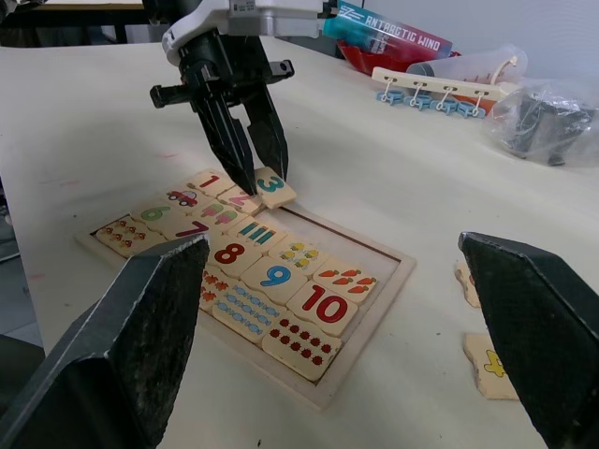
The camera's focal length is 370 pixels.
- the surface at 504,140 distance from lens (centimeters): 40.8
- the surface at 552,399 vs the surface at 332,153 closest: surface at 552,399
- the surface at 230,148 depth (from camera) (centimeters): 24.1
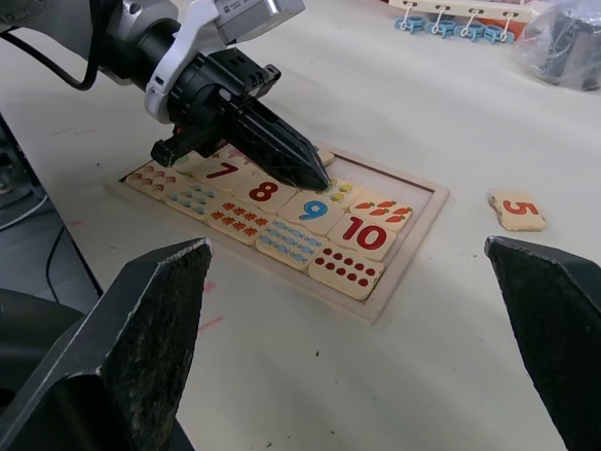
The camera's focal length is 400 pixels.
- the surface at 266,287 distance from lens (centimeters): 21.2
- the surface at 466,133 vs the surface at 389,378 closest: surface at 389,378
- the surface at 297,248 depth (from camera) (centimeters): 23.0
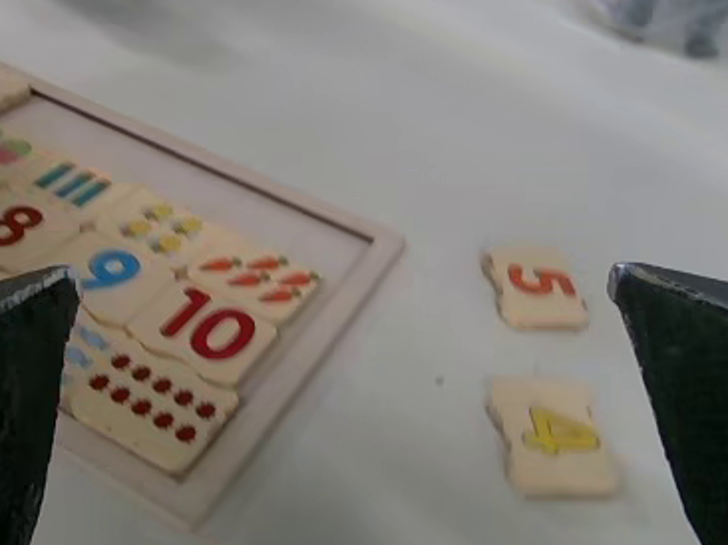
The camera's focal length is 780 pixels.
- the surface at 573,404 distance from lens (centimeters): 22.2
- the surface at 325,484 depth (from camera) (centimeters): 18.8
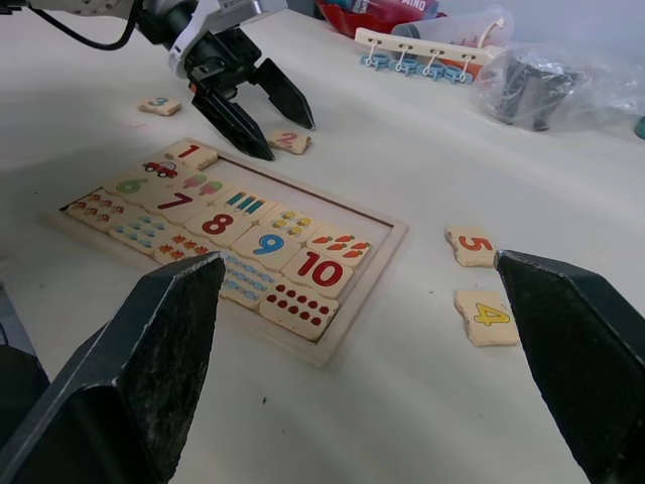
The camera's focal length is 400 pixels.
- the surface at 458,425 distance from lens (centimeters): 16.9
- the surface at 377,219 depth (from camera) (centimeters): 27.3
